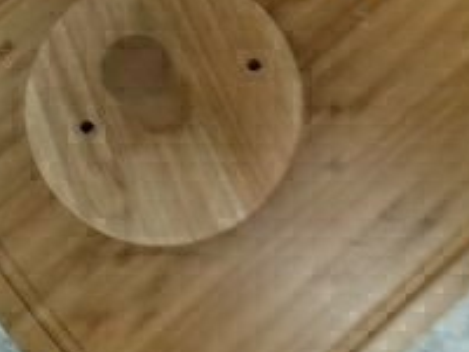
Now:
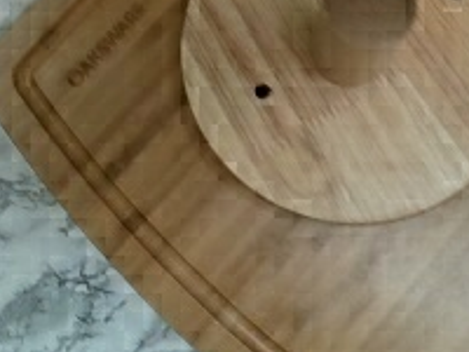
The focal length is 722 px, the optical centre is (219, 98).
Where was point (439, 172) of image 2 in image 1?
[216, 210]
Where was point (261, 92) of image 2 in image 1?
[85, 127]
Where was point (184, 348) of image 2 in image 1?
[4, 333]
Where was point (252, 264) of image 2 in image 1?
[65, 268]
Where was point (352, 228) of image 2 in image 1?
[152, 249]
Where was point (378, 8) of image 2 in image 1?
[140, 74]
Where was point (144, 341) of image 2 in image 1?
out of view
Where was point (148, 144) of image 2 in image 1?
out of view
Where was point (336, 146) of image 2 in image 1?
[137, 179]
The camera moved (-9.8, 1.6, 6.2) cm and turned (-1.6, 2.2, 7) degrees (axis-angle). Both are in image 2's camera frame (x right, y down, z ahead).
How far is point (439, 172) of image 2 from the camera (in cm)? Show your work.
Match in image 1: (216, 210)
Lens distortion: small
Without the rotation = (216, 210) rotated by (1.6, -2.2, -7) degrees = (201, 191)
Disparity in x = 201 - 439 = -238 px
Pixels from centre = 201 - 219 = -18 px
Depth = (focal length * move right - pixels from centre * move ahead) / disparity = (722 * (-9.8) - (-18) * 6.2) / (-238) = (-7075.6 - (-111.6)) / (-238) = -6964 / (-238) = 29.3 cm
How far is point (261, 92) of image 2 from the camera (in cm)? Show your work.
Match in image 1: (85, 127)
Lens distortion: small
Without the rotation = (85, 127) rotated by (1.6, -2.2, -7) degrees = (60, 125)
Disparity in x = 60 - 261 = -201 px
Pixels from centre = 60 - 219 = -159 px
Depth = (focal length * move right - pixels from centre * move ahead) / disparity = (722 * (-9.8) - (-159) * 6.2) / (-201) = (-7075.6 - (-985.8)) / (-201) = -6089.8 / (-201) = 30.3 cm
